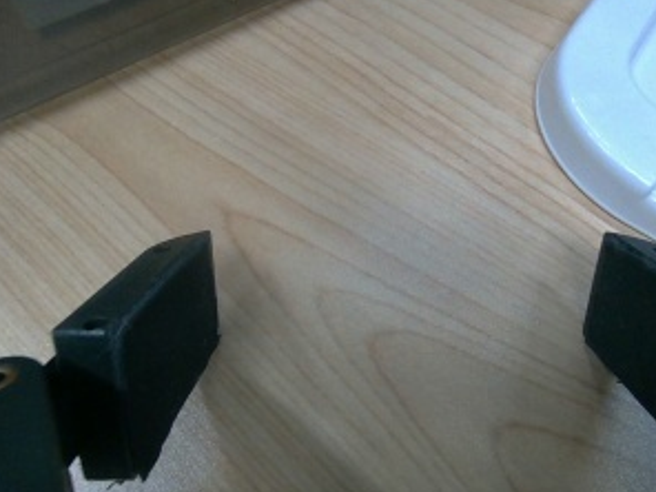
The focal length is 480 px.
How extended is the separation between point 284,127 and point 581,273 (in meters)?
0.082

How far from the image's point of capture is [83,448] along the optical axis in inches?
2.56

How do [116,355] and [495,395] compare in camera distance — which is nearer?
[116,355]

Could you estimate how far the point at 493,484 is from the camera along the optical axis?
0.087 metres

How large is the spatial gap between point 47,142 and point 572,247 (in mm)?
137

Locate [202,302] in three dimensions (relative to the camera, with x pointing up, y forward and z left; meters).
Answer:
(-0.010, 0.085, 0.022)

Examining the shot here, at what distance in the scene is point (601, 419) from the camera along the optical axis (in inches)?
3.57

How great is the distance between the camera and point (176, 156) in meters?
0.127

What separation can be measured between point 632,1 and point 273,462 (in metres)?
0.149

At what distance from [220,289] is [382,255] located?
0.037 metres

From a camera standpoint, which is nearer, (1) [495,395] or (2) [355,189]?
(1) [495,395]

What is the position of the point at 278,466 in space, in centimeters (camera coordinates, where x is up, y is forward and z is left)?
(-4.1, 9.2, 0.9)

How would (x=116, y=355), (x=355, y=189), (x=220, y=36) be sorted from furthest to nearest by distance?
(x=220, y=36) → (x=355, y=189) → (x=116, y=355)

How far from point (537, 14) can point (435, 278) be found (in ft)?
0.318

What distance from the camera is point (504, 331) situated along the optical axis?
0.100 meters

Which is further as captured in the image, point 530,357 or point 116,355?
point 530,357

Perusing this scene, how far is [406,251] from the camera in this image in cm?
11.0

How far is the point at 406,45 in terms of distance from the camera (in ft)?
0.463

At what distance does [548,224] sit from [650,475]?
2.13 inches

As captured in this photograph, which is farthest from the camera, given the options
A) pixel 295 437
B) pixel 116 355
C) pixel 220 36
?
pixel 220 36

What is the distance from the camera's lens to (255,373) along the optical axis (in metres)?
0.100

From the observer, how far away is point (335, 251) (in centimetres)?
11.1

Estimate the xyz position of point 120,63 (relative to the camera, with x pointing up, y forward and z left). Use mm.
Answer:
(54, 145, 61)
